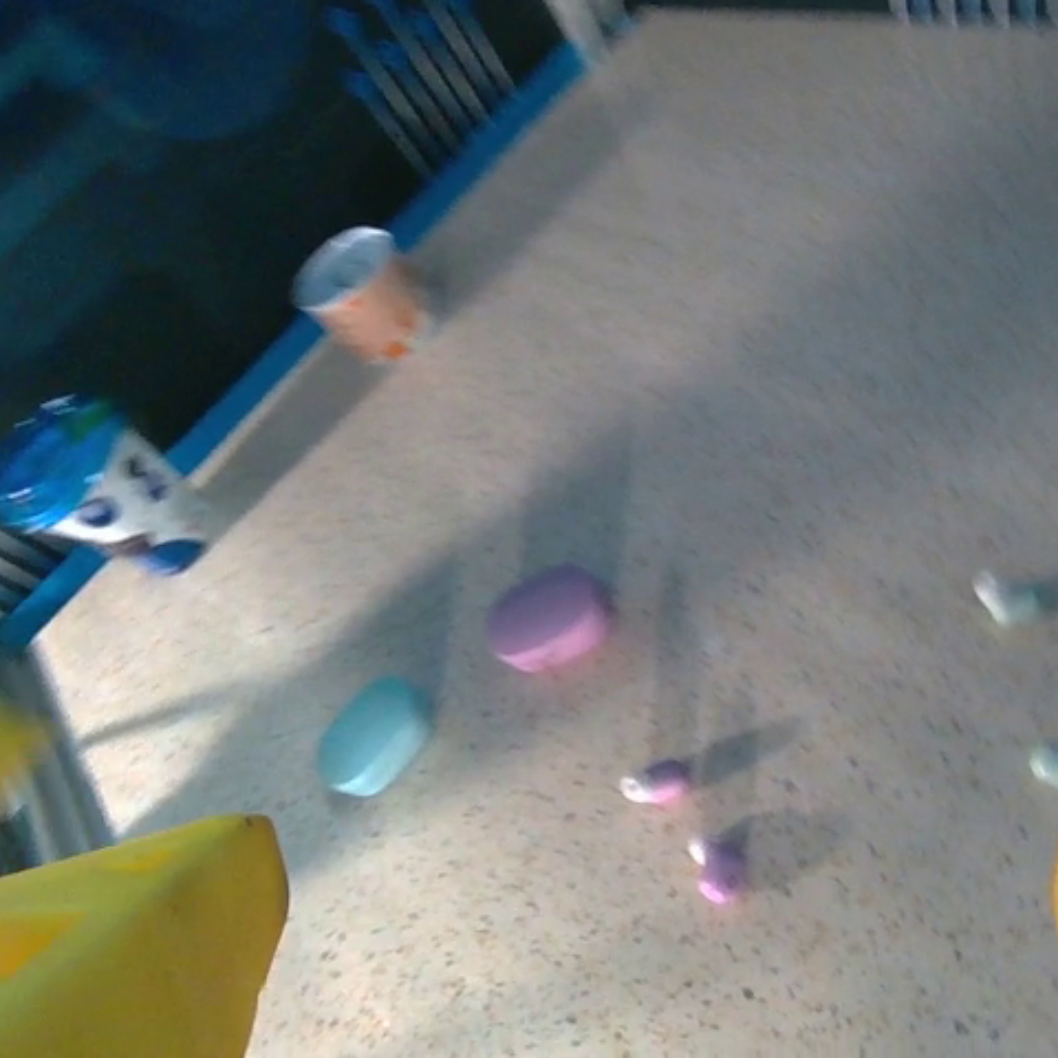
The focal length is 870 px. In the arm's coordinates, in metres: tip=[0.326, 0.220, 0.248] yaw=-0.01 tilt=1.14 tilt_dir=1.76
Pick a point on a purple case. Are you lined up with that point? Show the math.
Purple case: pixel (549, 618)
Where the gripper would land if lowered straight down: below the image
Gap right in the image ≈ -0.143 m
Gap up in the image ≈ 0.179 m
Image right, in the arm's axes = (cos(yaw), sin(yaw)) = (cos(-0.01), sin(-0.01)) = (1.000, -0.010)
Image up, in the arm's axes = (-sin(yaw), cos(yaw)) = (0.010, 1.000)
Move = gap right * image right + gap up * image up = -0.143 * (1.000, -0.010) + 0.179 * (0.010, 1.000) = (-0.141, 0.180) m
Target = tip + move = (0.326, 0.220) + (-0.141, 0.180) = (0.185, 0.400) m
Distance to move = sqrt((-0.141)^2 + 0.180^2) = 0.229 m
Lined up (within 0.02 m)? 0.229 >= 0.02, so no
